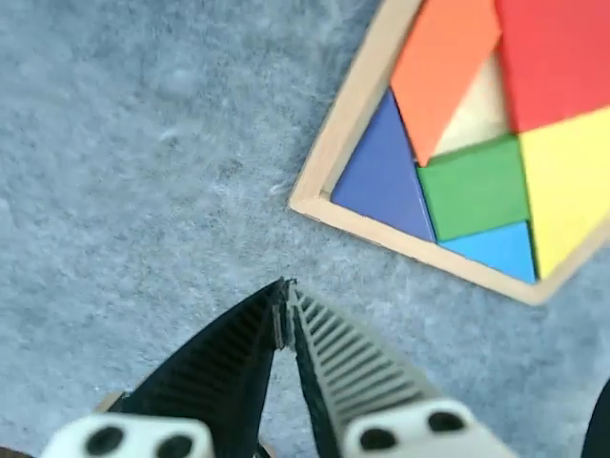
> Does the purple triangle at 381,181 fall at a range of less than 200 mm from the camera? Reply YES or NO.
YES
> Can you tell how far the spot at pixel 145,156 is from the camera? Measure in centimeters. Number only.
17.6
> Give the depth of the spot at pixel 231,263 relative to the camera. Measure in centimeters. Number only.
20.3
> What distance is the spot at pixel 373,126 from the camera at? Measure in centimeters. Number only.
15.4
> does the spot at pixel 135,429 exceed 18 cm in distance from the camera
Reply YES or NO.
NO
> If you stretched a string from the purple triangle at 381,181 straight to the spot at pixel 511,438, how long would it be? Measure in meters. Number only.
0.191
